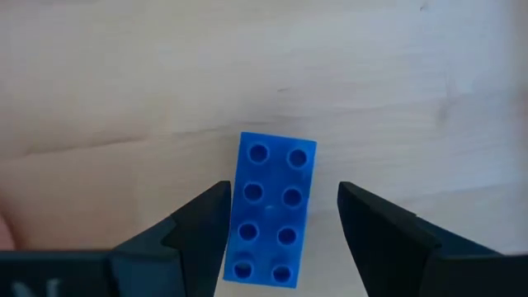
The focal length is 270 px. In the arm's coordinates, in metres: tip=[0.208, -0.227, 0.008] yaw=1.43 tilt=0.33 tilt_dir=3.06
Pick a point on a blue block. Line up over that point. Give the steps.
Blue block: at (272, 209)
Going straight down, the gripper lands at: (288, 192)
Gap right in the picture ≈ -0.006 m
Gap up in the picture ≈ -0.006 m
Picture right, in the arm's axes = (cos(yaw), sin(yaw)) = (cos(1.43), sin(1.43)) = (0.140, 0.990)
Picture up, in the arm's axes = (-sin(yaw), cos(yaw)) = (-0.990, 0.140)
Move = gap right × picture right + gap up × picture up = -0.006 × (0.140, 0.990) + (-0.006) × (-0.990, 0.140) = (0.005, -0.007) m
Target = tip + move = (0.208, -0.227) + (0.005, -0.007) = (0.213, -0.234) m
Distance to move = √(0.005² + (-0.007)²) = 0.009 m
Already lined up (within 0.02 m)? 0.009 < 0.02, so yes
